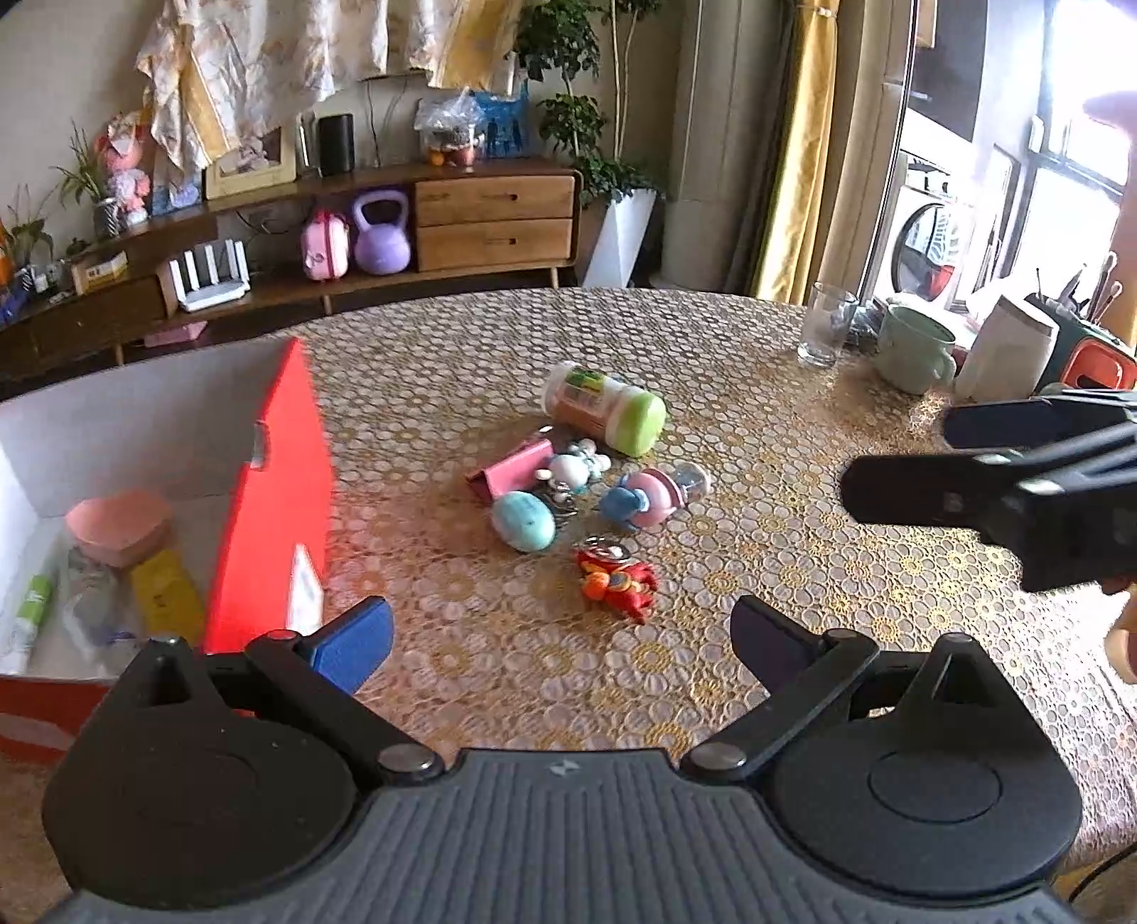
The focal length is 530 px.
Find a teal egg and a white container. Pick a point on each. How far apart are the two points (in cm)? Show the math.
Teal egg: pixel (523, 521), depth ≈ 28.6 cm
White container: pixel (1008, 357), depth ≈ 42.2 cm
Gap in the image plane ≈ 53.4 cm
Depth gap = 42.2 - 28.6 = 13.6 cm
Straight-line distance = √(gap in the image plane² + depth gap²) = √(53.4² + 13.6²) = 55.1 cm
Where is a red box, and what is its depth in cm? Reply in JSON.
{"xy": [219, 428], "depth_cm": 27.7}
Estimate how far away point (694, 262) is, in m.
1.759
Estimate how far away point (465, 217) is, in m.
1.452
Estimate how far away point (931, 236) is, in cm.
162.6
